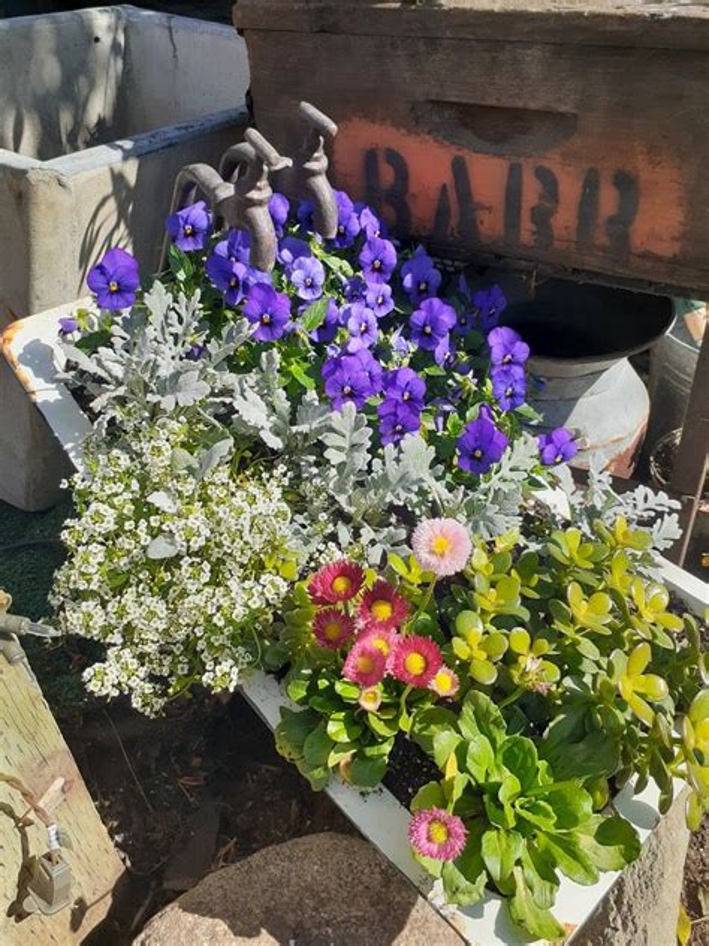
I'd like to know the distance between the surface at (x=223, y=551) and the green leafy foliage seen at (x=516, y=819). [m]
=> ~0.31 meters.
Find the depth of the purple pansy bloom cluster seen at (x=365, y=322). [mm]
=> ~1200 millimeters.
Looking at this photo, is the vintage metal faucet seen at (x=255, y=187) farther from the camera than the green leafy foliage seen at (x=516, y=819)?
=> Yep.
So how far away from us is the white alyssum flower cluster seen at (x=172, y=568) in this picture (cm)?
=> ~107 centimeters.
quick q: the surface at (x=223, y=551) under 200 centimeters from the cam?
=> Yep.
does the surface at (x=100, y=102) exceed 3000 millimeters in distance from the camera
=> Nope.
